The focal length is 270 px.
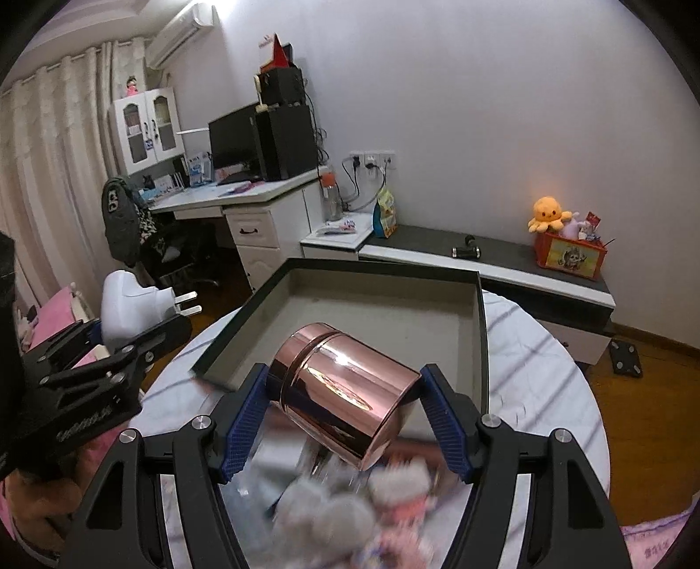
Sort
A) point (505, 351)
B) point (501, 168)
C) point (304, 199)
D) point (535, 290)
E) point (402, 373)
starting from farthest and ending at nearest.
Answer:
point (304, 199), point (501, 168), point (535, 290), point (505, 351), point (402, 373)

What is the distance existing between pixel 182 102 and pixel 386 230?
2.051 m

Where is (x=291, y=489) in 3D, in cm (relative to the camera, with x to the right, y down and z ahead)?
(-4.1, 14.4, 14.9)

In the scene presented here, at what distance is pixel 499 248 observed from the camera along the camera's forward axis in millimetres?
1103

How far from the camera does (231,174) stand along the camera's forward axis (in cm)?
161.1

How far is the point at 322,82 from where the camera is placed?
113.5 centimetres

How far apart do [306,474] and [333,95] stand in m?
1.503

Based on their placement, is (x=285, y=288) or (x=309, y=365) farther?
(x=285, y=288)

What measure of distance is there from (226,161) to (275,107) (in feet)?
2.184

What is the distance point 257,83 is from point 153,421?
1.342m

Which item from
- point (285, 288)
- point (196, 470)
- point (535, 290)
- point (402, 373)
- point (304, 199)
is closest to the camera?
point (196, 470)

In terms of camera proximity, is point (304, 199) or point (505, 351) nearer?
point (505, 351)

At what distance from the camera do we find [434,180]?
1.203 meters

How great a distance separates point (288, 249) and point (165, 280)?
4.094ft

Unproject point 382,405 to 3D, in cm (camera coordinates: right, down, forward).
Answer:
(1.1, 3.9, 8.1)

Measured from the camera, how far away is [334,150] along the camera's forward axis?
1349mm

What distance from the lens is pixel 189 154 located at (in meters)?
1.869

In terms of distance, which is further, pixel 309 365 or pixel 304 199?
pixel 304 199

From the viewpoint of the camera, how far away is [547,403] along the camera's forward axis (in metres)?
0.208

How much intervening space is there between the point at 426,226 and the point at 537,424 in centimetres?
125.5

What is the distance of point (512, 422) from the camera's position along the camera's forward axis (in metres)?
0.203

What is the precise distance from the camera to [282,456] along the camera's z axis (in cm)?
18.7

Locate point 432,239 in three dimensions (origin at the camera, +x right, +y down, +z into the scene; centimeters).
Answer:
(38.6, -21.1, 122.4)
